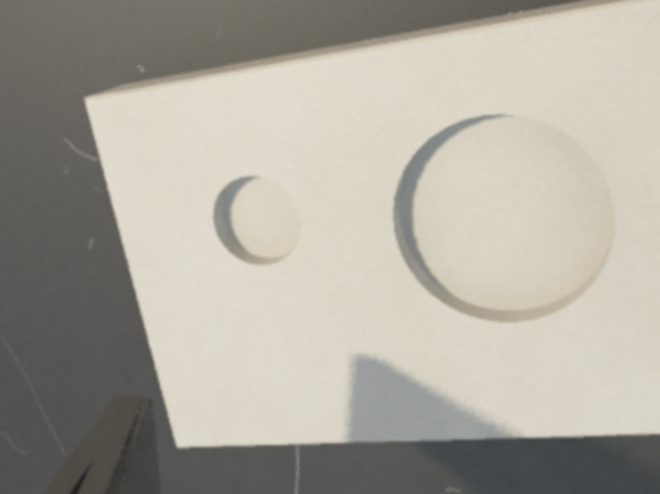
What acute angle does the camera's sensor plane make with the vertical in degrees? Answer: 64
